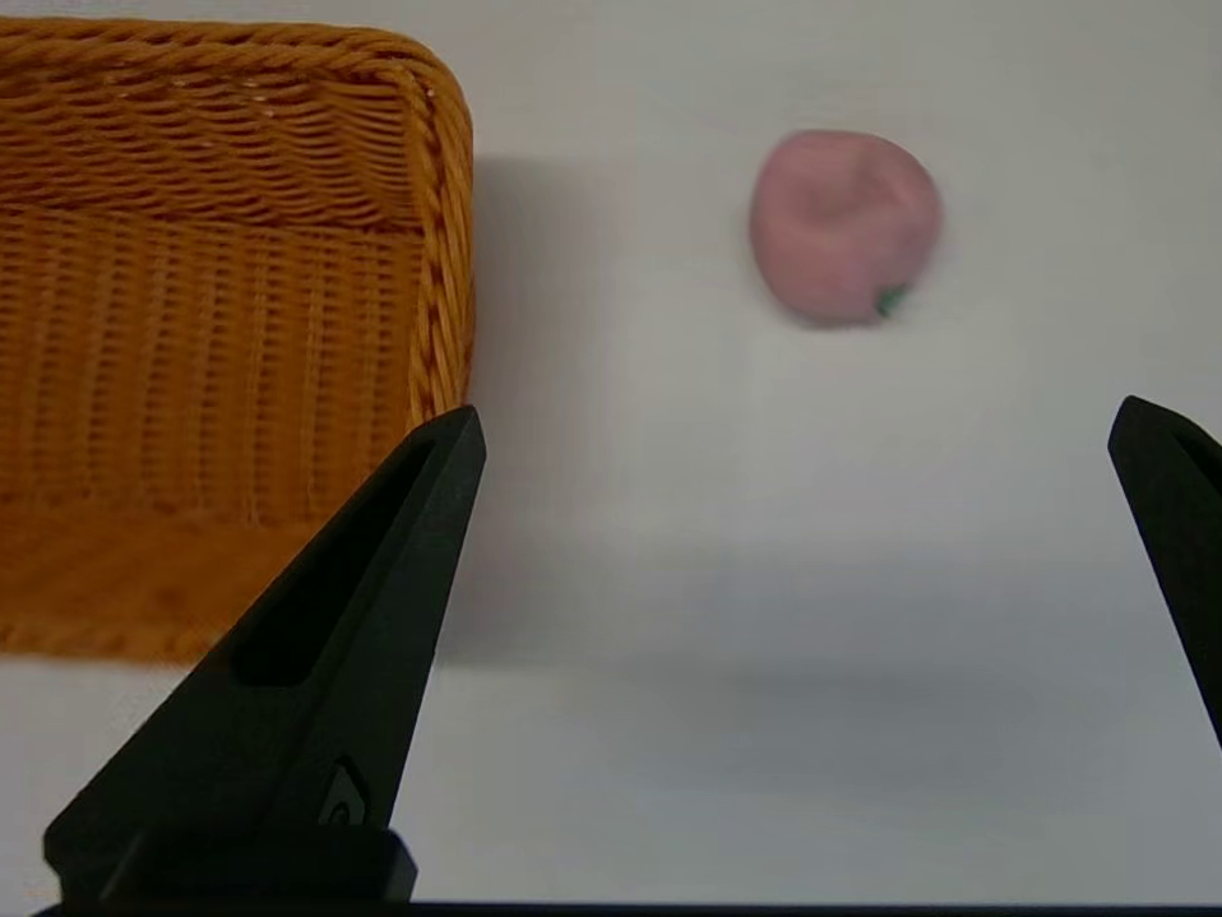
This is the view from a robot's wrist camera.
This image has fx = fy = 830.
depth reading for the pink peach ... 278 mm.
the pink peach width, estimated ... 67 mm.
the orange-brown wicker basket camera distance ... 327 mm.
